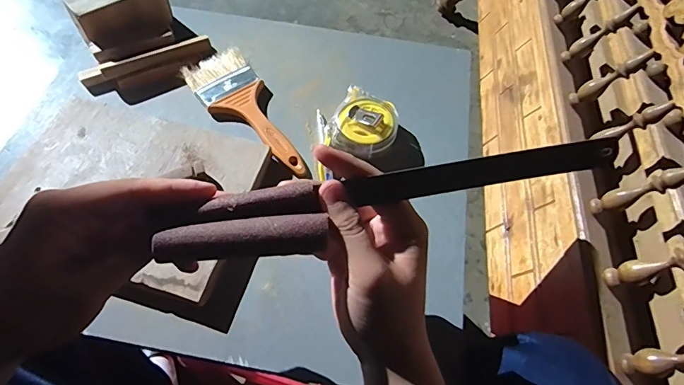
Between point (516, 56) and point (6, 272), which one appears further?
point (516, 56)

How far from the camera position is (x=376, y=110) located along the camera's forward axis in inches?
17.08

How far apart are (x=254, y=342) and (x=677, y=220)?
0.589 metres

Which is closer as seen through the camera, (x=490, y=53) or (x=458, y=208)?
(x=458, y=208)

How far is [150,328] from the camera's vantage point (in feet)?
1.133

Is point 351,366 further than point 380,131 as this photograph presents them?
No

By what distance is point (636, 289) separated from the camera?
26.94 inches

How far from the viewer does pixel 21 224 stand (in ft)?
0.768

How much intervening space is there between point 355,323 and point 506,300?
1.603 feet

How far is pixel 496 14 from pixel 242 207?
0.959 meters

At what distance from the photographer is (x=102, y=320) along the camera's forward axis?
0.346 meters

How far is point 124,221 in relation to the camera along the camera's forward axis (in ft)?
0.807

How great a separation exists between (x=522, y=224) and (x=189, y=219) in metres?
0.594

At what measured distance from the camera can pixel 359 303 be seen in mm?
259

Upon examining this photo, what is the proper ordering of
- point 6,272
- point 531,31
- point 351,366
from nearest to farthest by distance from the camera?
point 6,272 < point 351,366 < point 531,31

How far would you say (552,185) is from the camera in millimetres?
677

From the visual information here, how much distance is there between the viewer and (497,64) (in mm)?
935

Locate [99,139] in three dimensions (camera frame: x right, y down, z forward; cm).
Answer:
(-23.7, -5.2, 41.7)

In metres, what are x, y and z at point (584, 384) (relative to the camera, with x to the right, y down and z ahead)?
(0.192, 0.152, 0.338)

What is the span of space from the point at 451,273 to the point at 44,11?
158.4 cm

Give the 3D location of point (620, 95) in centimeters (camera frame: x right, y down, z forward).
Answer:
(46.9, -16.3, 72.2)

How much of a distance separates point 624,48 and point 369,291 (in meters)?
0.800

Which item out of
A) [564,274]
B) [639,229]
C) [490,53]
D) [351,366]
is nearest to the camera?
[351,366]
